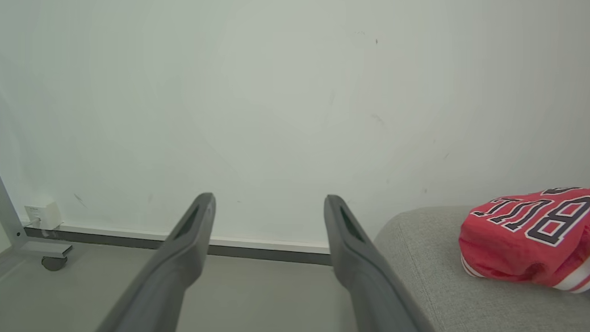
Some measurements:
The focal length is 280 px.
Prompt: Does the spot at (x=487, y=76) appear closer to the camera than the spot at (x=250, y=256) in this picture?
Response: yes

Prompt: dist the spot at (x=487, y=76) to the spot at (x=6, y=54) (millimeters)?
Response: 1163 millimetres

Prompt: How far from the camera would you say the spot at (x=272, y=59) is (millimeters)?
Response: 621 millimetres

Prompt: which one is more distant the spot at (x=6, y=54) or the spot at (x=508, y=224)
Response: the spot at (x=6, y=54)

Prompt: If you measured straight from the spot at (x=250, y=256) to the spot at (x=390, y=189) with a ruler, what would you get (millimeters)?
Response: 445 millimetres

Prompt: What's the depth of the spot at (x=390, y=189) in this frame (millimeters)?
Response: 700 millimetres

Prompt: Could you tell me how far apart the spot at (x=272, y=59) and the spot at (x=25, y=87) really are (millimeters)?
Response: 696 millimetres

